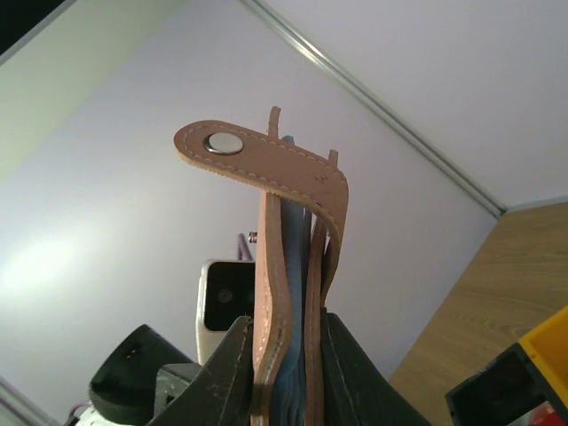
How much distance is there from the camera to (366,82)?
831 mm

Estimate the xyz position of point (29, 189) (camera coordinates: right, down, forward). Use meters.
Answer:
(-0.562, -0.055, 0.755)

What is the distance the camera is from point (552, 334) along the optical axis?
15.89 inches

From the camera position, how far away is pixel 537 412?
1.370 ft

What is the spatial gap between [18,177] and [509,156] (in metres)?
1.051

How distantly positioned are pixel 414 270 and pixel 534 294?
0.281 m

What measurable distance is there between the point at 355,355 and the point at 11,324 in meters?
0.902

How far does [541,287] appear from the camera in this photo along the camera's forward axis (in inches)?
22.25

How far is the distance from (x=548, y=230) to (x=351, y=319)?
0.433 metres

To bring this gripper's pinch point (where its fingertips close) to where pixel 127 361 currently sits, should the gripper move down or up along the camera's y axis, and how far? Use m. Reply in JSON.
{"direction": "down", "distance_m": 0.071}

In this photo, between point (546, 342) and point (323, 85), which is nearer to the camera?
point (546, 342)

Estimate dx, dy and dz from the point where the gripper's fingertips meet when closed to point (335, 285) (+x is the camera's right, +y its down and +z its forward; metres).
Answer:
(0.115, 0.132, 0.711)

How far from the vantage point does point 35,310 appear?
72.7 centimetres

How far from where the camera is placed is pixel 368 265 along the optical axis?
0.821 metres

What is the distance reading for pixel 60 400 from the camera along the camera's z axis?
28.21 inches

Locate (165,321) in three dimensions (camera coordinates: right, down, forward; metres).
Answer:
(-0.261, 0.233, 0.752)

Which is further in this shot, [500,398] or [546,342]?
[500,398]

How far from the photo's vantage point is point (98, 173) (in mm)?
776

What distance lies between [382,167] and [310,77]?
287 millimetres

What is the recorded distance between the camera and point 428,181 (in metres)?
0.865

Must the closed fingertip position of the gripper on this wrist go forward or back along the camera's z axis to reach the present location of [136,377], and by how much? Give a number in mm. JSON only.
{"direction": "forward", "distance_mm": 146}

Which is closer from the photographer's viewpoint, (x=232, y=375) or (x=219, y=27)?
(x=232, y=375)

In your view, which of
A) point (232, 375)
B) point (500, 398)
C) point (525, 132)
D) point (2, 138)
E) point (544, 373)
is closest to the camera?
point (232, 375)

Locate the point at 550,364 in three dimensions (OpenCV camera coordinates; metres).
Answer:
(0.297, 0.168, 0.385)

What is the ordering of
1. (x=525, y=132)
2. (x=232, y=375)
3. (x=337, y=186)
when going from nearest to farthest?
(x=232, y=375) → (x=337, y=186) → (x=525, y=132)

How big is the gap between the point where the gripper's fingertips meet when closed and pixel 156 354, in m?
0.196

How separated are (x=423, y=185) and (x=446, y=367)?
42.9 centimetres
